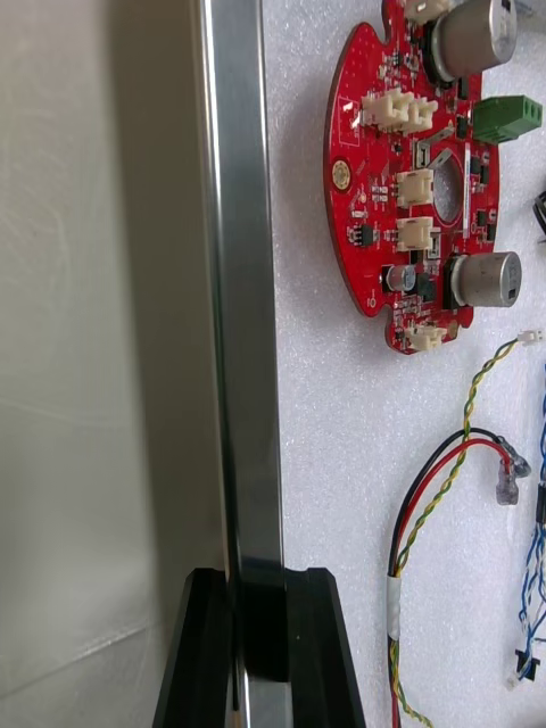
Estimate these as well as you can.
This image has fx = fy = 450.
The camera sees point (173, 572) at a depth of 4.6in.
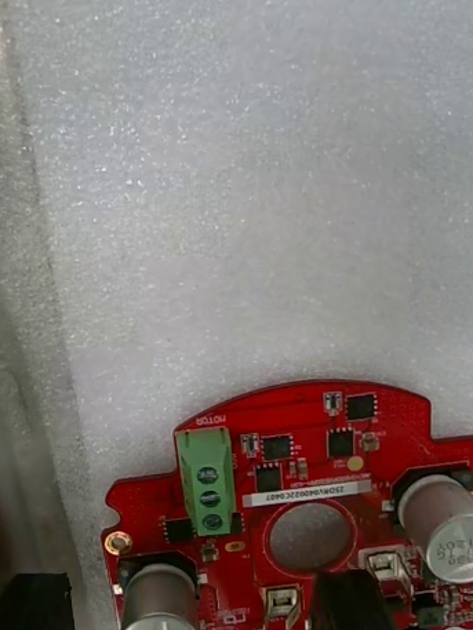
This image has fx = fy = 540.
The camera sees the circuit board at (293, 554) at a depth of 4.8in.
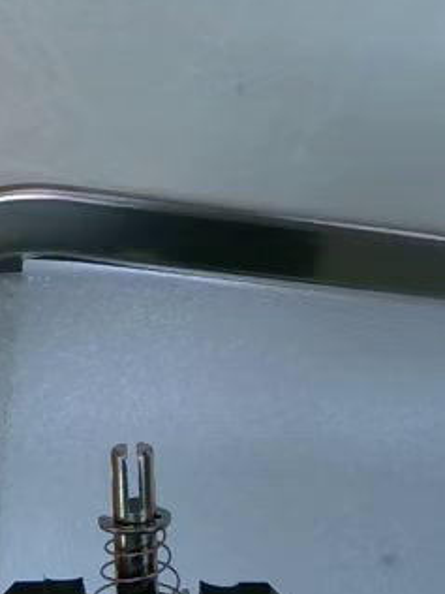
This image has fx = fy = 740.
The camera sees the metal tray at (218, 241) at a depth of 5.1in.
